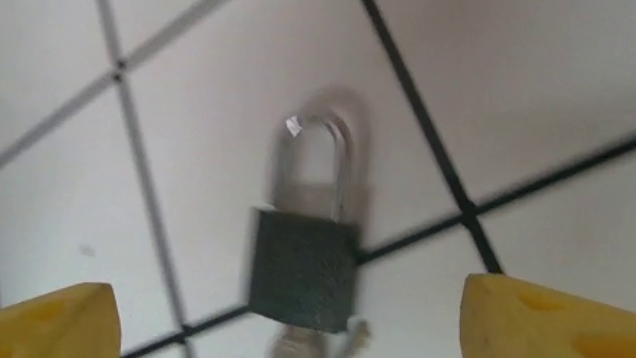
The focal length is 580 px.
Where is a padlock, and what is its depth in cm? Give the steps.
Position in the image: (304, 267)
Opposite edges: (298, 324), (320, 113)
Apparent size = √((320 − 298)² + (324 − 113)²) = 212 px
Actual size ≈ 5.9 cm
Distance = focal length × actual size ÷ apparent size = 580 × 5.9 ÷ 212 = 16.1 cm
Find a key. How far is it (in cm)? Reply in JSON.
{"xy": [297, 354], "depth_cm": 16.0}
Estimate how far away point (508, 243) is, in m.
0.135
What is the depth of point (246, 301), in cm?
16.4
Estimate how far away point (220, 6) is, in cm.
19.9
